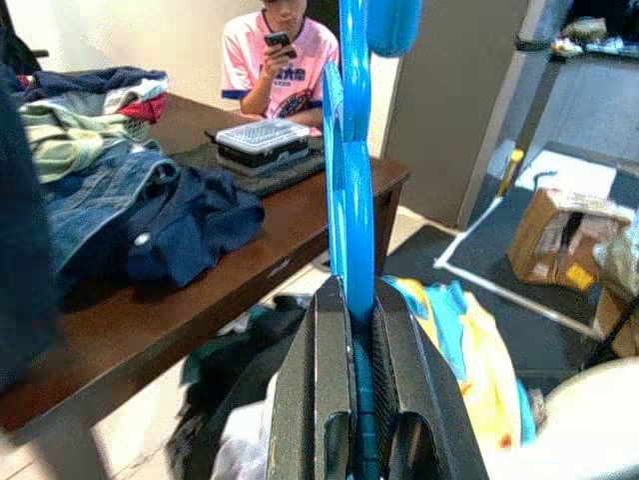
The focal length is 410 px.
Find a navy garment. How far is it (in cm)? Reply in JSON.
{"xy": [50, 84], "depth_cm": 57.4}
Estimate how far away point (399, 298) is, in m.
0.09
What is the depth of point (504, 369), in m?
0.45
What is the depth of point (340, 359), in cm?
7.4
